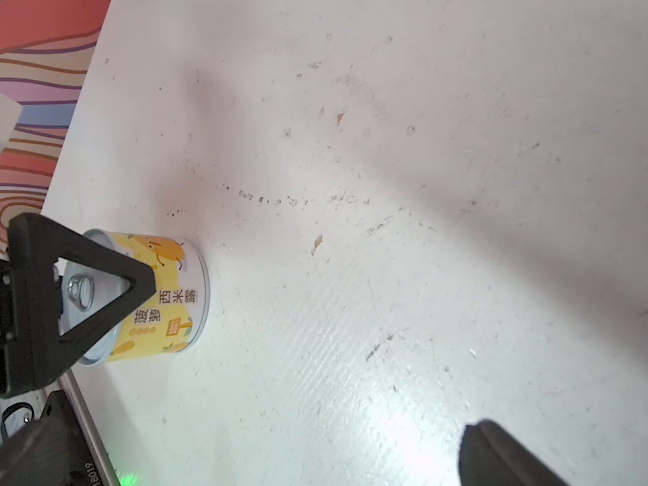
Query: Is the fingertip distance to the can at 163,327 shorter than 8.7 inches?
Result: yes
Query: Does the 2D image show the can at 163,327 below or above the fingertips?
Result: above
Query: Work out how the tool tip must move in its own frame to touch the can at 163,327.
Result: left: 2.5 inches / down: 3.2 inches / forward: 5.1 inches
